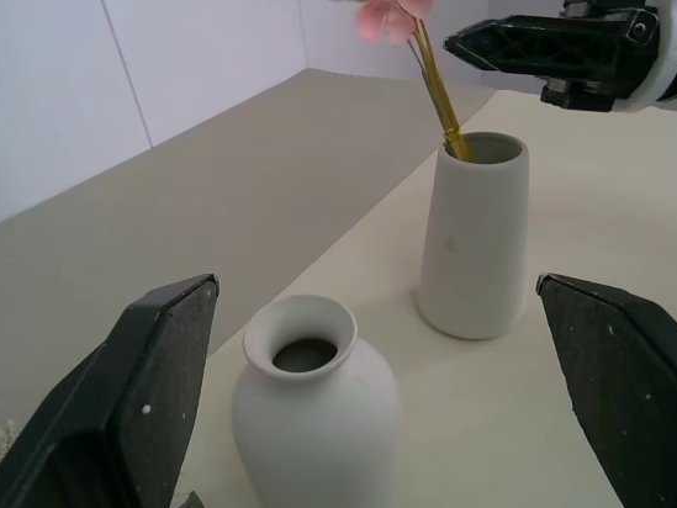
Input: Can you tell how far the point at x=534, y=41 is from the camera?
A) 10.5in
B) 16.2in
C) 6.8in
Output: A)
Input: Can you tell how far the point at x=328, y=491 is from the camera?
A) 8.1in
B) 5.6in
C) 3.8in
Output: A)
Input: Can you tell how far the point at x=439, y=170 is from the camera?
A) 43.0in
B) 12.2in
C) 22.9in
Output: B)
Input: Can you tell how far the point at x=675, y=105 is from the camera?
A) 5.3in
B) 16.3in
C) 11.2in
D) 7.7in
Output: C)
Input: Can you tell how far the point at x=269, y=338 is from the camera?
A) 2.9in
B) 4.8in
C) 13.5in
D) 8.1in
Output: D)
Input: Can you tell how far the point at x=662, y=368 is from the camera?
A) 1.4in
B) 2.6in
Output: B)
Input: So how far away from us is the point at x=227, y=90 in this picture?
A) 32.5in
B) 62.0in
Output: A)
